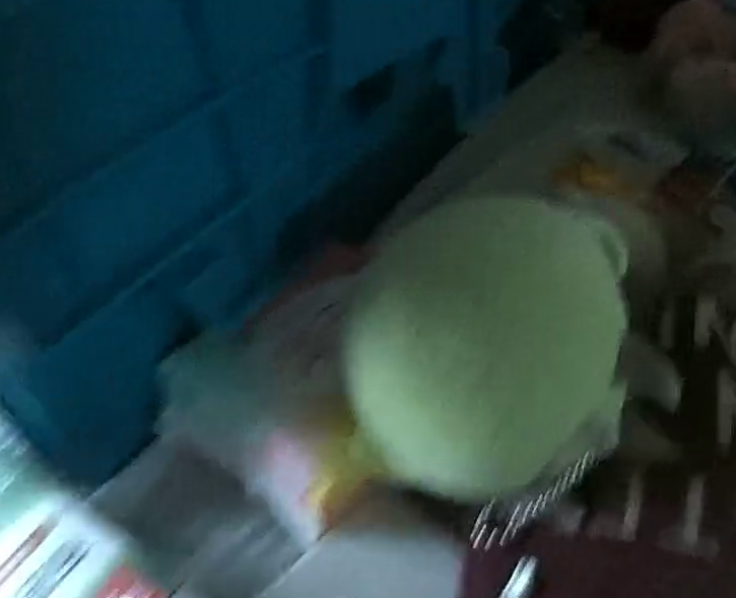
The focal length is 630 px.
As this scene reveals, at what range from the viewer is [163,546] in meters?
0.157

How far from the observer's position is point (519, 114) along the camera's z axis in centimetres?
33.9

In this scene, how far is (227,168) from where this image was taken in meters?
0.152

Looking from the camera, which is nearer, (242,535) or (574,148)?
(242,535)

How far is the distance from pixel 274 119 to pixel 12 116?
0.239 ft

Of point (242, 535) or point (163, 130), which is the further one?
point (242, 535)

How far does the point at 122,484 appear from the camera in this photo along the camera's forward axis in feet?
0.569

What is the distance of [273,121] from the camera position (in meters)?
0.158

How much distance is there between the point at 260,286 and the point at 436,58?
0.106 m

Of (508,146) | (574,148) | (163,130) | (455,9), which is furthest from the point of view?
(508,146)

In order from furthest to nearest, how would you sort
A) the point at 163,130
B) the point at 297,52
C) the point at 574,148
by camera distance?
the point at 574,148 → the point at 297,52 → the point at 163,130

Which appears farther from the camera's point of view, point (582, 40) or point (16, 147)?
point (582, 40)

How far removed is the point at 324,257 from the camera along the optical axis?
0.633ft

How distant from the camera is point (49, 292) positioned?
0.404 feet

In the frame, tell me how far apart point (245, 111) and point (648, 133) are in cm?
24.9

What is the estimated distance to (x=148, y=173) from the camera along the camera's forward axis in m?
0.130

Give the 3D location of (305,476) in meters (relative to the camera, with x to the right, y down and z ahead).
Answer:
(-0.015, 0.043, 0.149)

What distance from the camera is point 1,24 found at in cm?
8.7

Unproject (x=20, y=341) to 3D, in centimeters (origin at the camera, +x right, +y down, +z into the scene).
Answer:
(-7.5, 0.7, 12.2)

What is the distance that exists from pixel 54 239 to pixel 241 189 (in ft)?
0.181

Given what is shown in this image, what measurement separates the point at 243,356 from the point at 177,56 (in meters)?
0.082

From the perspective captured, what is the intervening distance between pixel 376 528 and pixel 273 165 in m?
0.099

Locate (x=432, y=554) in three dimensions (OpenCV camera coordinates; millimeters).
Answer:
(18, 61, 143)
